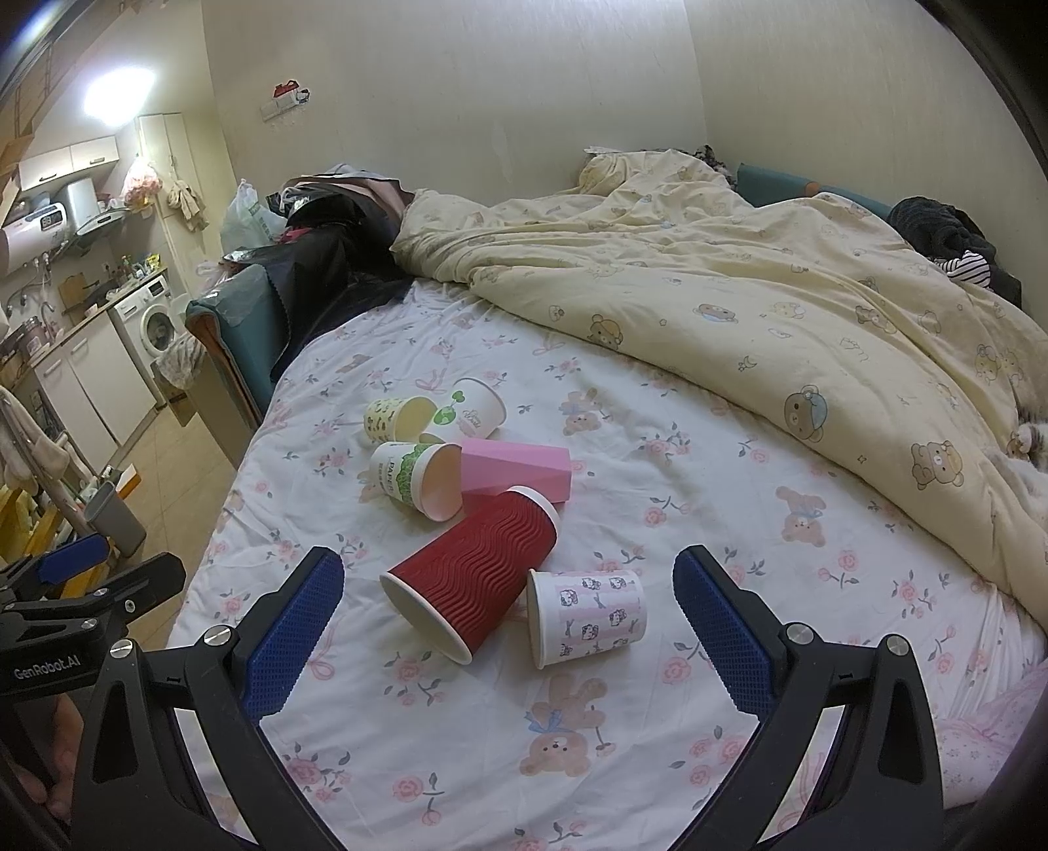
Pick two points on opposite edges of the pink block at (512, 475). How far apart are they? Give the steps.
True span ≈ 9.4 cm
Edges: (461, 475), (571, 475)
Span in the image = 571 - 461 = 110 px
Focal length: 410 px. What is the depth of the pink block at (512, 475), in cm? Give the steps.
Depth = focal length × true span / span in the image = 410 × 9.4 / 110 = 35.0 cm
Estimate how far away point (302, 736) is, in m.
0.21
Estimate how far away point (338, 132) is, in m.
1.17
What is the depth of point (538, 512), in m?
0.30
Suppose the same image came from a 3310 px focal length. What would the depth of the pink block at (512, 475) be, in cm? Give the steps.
Depth = focal length × true span / span in the image = 3310 × 9.4 / 110 = 282.9 cm
